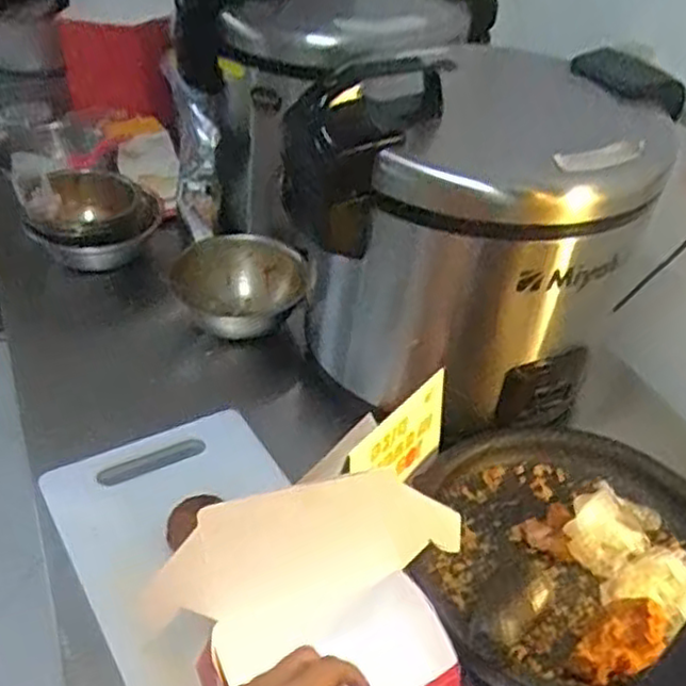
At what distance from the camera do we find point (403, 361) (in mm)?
873

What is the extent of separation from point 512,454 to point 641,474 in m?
0.132

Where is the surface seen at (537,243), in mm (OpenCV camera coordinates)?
(177, -90, 712)

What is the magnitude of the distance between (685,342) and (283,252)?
0.594 metres

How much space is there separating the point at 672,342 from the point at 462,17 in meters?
0.543

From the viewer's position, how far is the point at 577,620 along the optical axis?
0.688 m

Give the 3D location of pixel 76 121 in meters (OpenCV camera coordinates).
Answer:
(-0.532, -0.438, 1.514)

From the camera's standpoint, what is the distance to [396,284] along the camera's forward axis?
0.814 m

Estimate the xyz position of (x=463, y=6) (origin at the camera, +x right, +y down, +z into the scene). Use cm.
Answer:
(14.0, -39.1, 93.0)

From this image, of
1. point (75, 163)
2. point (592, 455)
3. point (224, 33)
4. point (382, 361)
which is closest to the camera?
point (592, 455)

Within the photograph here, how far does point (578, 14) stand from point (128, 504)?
941 millimetres

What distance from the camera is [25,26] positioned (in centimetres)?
169.4

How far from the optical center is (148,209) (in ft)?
3.590

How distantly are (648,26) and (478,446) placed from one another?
2.144 ft

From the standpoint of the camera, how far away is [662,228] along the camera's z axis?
1.041 metres

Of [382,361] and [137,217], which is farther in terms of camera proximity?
[137,217]

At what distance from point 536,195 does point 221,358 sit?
0.529 meters

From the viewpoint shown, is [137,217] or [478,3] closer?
[478,3]

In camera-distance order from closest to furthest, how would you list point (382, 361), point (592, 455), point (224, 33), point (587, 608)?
point (587, 608)
point (592, 455)
point (382, 361)
point (224, 33)

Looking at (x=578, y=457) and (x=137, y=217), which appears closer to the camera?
(x=578, y=457)

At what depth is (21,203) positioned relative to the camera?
115.2 centimetres

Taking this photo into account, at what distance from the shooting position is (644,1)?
1.075m

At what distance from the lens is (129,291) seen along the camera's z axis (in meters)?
1.228
